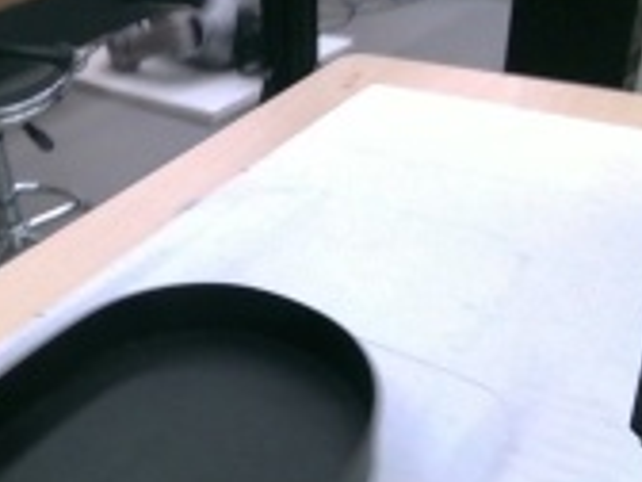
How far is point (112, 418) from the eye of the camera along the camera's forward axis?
37.3cm

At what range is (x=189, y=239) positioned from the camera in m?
0.512

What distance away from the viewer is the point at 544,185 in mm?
573

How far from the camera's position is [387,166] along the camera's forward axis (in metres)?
0.598

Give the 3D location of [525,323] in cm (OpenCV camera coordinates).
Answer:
(9.9, 4.1, 44.7)

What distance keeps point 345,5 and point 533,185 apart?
106.90 inches

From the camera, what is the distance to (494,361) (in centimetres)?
42.0

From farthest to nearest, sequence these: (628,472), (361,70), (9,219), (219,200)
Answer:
(9,219) → (361,70) → (219,200) → (628,472)

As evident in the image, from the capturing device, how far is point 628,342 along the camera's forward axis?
1.429ft

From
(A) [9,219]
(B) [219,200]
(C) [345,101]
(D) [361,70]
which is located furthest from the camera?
(A) [9,219]

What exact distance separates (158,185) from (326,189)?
0.426 ft

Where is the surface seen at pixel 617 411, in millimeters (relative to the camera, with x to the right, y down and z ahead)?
(125, 74, 393)

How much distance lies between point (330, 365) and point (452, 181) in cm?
22.1

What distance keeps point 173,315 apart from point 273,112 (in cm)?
34.8

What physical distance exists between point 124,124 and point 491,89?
5.463ft

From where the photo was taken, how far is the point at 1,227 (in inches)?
58.76

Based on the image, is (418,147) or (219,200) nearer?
(219,200)

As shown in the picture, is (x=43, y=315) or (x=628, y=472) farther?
(x=43, y=315)

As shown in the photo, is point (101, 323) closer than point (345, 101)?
Yes

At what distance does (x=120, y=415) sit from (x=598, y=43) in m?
2.036

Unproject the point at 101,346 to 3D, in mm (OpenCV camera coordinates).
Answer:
(-109, 52, 398)

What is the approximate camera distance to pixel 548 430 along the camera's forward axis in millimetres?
382

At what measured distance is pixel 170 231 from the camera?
51.8 cm
